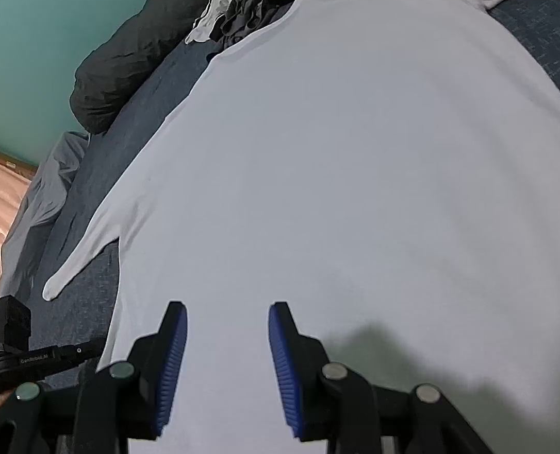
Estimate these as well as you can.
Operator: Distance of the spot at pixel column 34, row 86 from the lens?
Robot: The scene depth at the spot at pixel column 34, row 86 is 991 millimeters.
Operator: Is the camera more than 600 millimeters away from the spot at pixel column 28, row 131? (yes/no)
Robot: yes
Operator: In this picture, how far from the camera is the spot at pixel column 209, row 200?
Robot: The camera sees the spot at pixel column 209, row 200 at a depth of 280 millimeters.
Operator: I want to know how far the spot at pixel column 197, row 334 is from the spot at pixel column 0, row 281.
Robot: The actual distance between the spot at pixel column 197, row 334 and the spot at pixel column 0, row 281 is close to 1091 millimeters.
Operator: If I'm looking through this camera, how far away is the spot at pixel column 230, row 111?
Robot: From the lens, the spot at pixel column 230, row 111 is about 330 millimeters away.
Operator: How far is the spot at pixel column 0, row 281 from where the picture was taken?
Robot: The distance between the lens and the spot at pixel column 0, row 281 is 784 millimeters.
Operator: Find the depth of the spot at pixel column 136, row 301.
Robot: From the lens, the spot at pixel column 136, row 301 is about 292 millimeters away.
